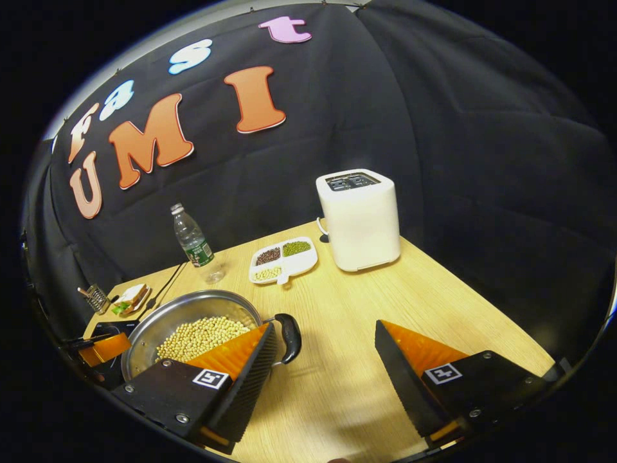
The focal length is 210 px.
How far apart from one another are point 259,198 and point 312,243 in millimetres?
290

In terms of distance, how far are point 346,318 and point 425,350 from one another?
7.22 inches

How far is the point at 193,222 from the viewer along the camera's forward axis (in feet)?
1.388

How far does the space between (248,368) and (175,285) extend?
55.0 cm

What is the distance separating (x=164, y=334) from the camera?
246 mm

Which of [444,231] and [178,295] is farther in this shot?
[444,231]

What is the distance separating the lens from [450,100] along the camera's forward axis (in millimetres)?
384

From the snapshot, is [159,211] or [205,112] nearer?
[205,112]

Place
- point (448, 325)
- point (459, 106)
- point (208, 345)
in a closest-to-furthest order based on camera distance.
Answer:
point (448, 325) → point (208, 345) → point (459, 106)

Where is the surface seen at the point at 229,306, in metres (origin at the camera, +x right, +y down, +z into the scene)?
(-0.117, 0.123, 0.268)

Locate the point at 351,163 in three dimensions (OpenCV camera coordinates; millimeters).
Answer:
(143, -264, 660)

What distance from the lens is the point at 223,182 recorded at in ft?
2.049

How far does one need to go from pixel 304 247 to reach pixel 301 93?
0.571m

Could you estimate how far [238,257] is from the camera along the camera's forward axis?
0.552 meters

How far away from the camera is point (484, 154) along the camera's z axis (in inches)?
14.84

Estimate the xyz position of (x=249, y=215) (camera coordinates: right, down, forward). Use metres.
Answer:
(-0.204, -0.064, 0.683)

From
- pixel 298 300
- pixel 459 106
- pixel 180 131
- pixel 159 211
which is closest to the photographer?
pixel 298 300

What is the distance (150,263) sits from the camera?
2.138ft

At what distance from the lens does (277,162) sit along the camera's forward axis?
630 mm

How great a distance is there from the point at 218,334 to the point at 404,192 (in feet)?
2.475

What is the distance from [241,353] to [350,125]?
724 mm

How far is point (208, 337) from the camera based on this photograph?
0.245 metres

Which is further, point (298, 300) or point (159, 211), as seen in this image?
point (159, 211)
